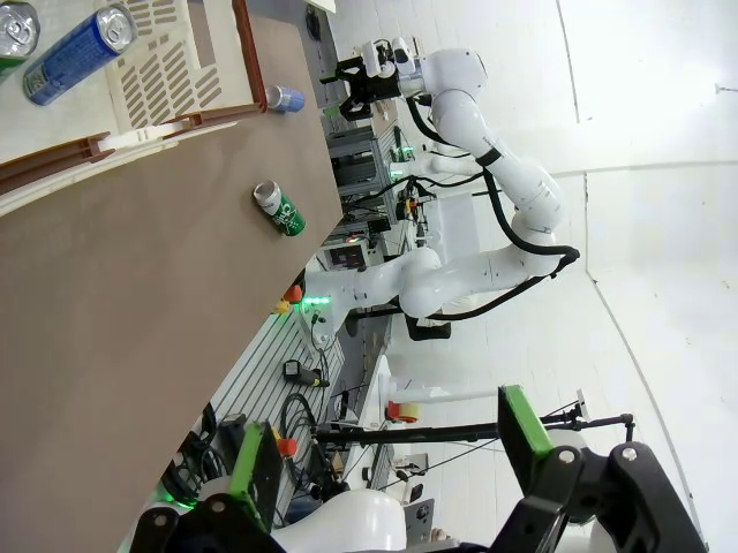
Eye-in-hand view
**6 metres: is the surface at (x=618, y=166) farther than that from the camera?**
No.

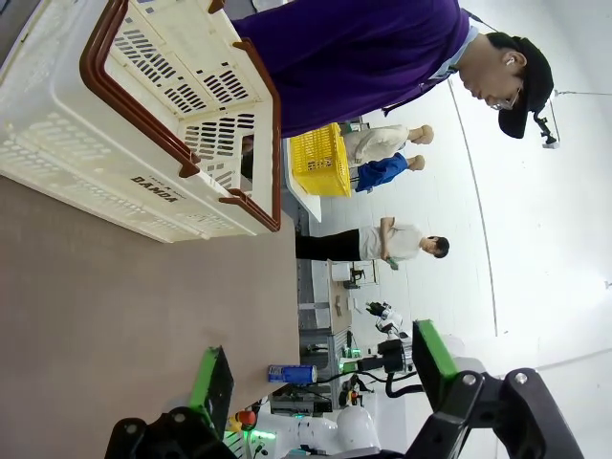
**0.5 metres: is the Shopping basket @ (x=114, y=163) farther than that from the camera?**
No.

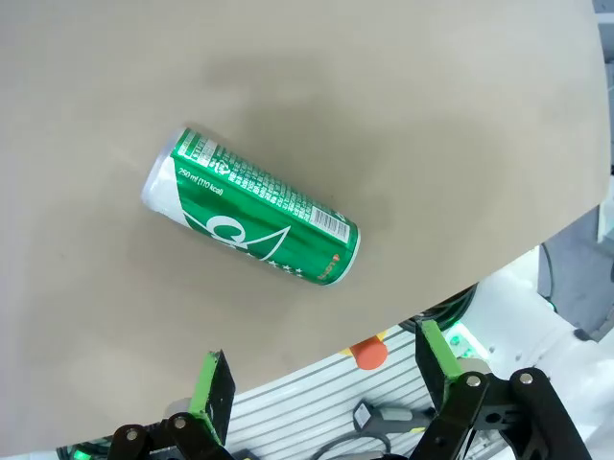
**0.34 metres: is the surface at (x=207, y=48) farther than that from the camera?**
No.

